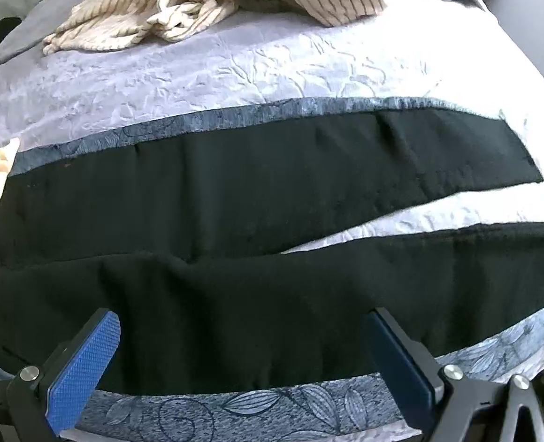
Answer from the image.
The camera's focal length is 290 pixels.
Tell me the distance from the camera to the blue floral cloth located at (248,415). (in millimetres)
198 mm
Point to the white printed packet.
I can't find the white printed packet in this picture.
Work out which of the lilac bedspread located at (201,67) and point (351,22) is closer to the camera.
the lilac bedspread located at (201,67)
